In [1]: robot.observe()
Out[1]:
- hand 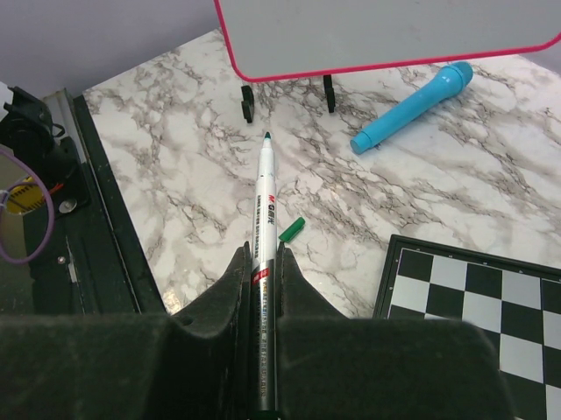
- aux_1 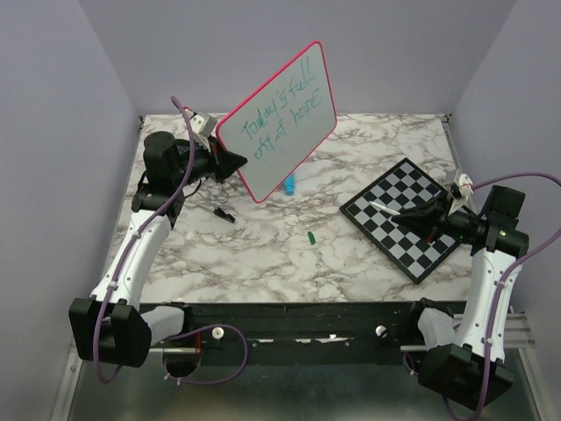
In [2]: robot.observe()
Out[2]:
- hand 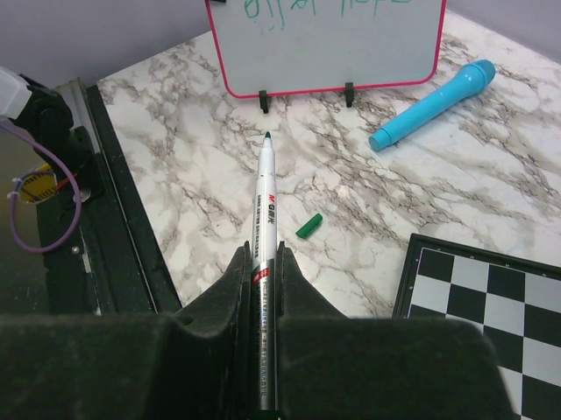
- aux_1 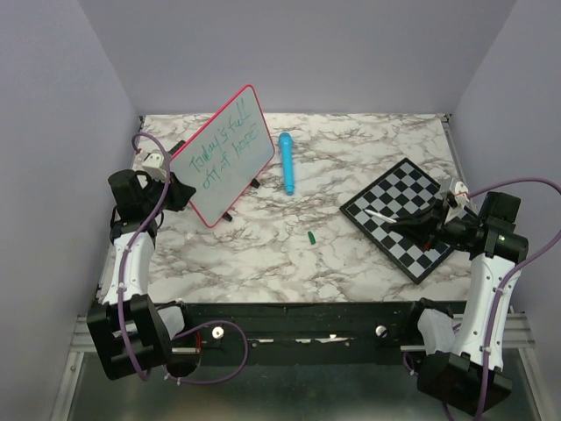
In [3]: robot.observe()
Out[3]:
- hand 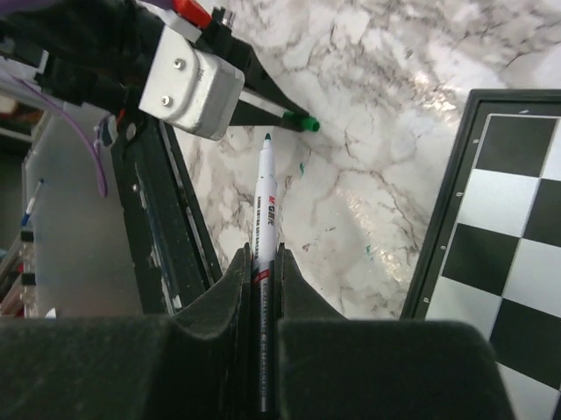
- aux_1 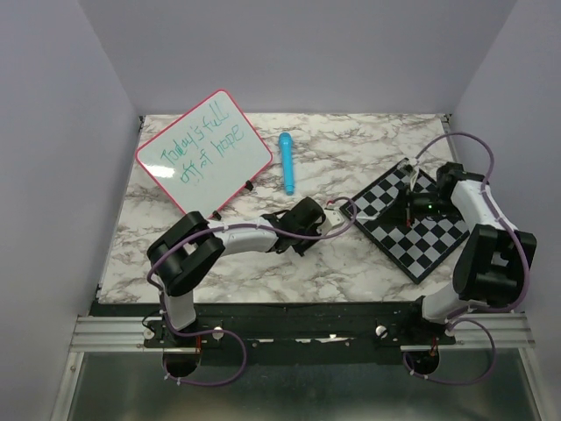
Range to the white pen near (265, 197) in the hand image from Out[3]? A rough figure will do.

I'd estimate 15 cm.

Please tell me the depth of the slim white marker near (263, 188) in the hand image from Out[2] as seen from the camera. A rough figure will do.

The depth is 15 cm.

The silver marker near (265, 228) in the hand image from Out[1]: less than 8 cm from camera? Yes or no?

no

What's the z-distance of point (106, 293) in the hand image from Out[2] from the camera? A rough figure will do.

Close to 45 cm.

